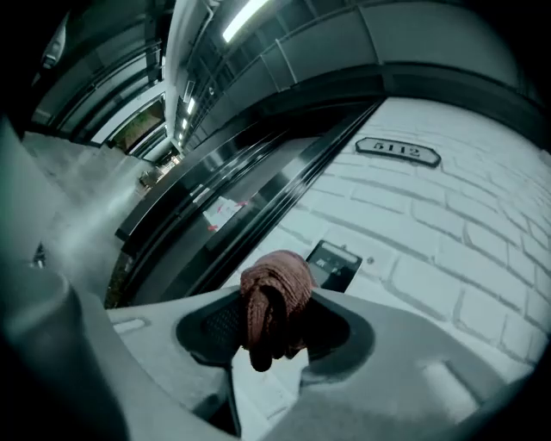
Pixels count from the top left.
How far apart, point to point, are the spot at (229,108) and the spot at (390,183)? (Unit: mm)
3305 mm
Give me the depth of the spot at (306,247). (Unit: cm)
23.2 cm
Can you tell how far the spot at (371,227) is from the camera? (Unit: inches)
7.9 in
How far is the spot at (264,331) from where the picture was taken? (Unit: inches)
2.7 in
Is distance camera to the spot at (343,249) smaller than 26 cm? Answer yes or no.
Yes
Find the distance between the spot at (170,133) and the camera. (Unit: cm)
434.7 cm
